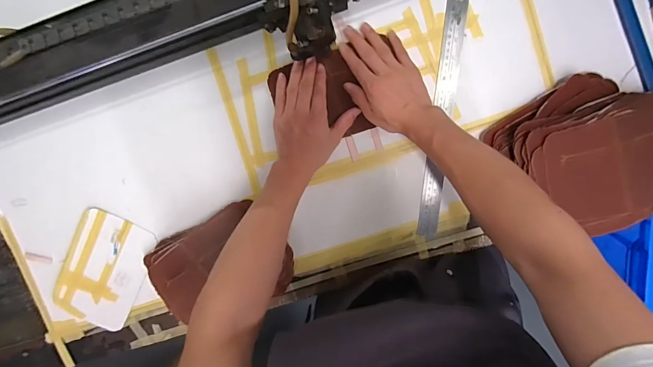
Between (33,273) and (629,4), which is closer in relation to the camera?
(629,4)

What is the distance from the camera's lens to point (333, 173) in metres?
0.559

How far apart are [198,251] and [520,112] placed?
52.4 cm

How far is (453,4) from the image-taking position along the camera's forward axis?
498 millimetres

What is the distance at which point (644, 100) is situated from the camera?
45.9cm

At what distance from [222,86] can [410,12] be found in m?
0.303

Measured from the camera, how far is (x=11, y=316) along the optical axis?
24.78 inches

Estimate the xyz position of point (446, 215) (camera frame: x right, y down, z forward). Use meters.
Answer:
(0.190, 0.050, 0.552)

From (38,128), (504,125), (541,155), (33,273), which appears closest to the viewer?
(541,155)

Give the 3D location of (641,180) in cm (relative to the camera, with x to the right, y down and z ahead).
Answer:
(42.0, -0.3, 45.3)

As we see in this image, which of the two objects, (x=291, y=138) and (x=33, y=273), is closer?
(x=291, y=138)

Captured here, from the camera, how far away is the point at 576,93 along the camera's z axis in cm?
48.3

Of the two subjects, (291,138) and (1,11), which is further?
(1,11)

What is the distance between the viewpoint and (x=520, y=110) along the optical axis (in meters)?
0.501

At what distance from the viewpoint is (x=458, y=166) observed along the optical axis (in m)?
0.400

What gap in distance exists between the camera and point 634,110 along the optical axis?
1.478 feet

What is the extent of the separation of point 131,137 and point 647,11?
0.774m

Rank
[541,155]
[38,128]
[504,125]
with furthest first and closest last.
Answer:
1. [38,128]
2. [504,125]
3. [541,155]

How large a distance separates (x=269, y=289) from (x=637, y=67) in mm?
595

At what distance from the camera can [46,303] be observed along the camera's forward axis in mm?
623

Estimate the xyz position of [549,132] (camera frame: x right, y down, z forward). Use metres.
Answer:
(0.299, -0.068, 0.459)

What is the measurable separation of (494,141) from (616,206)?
0.173 m

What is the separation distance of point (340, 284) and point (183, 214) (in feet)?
0.934
